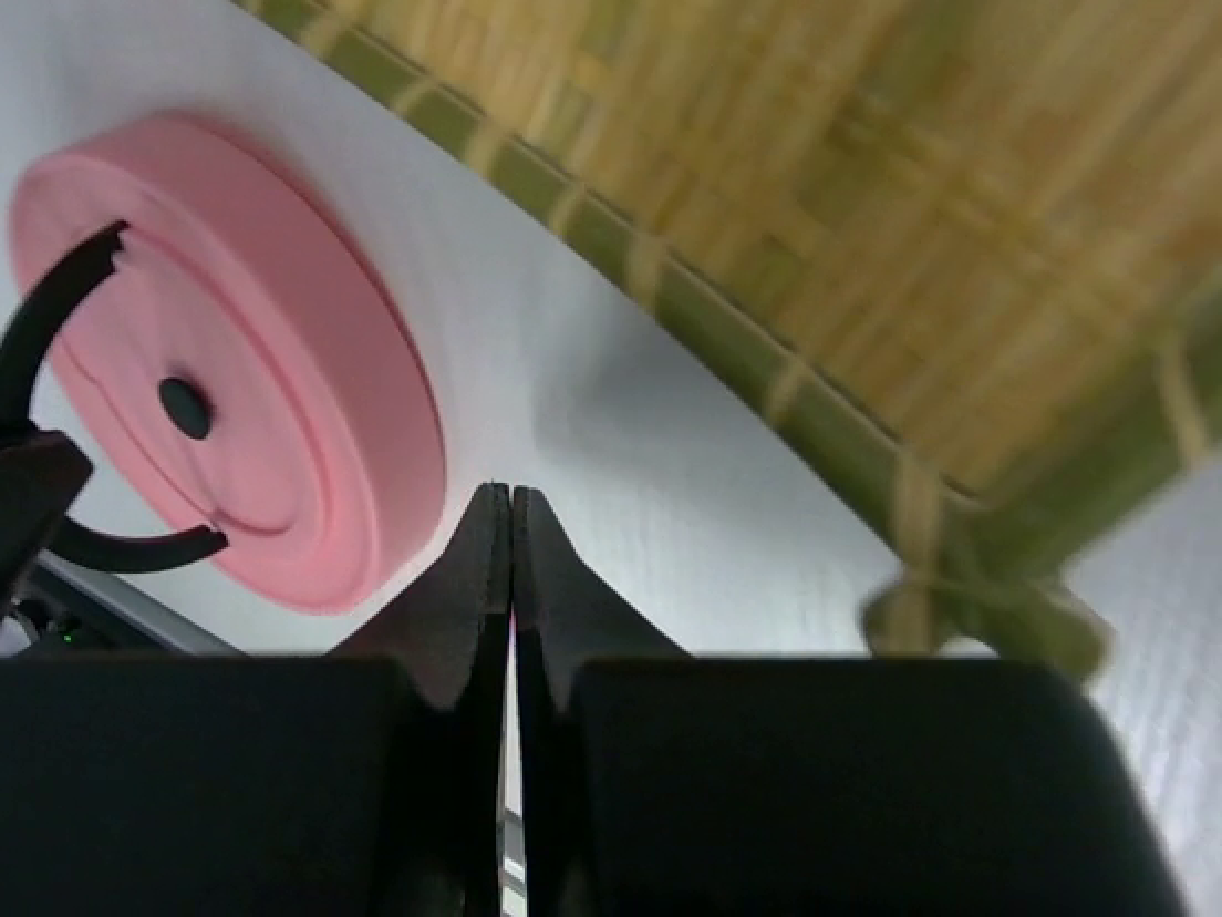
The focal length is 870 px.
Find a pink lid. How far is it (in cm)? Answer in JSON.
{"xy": [240, 368], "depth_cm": 16.9}
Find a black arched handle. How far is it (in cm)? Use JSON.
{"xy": [87, 264], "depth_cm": 17.7}
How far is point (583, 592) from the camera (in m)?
0.097
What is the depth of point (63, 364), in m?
0.230
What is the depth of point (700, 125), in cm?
10.2
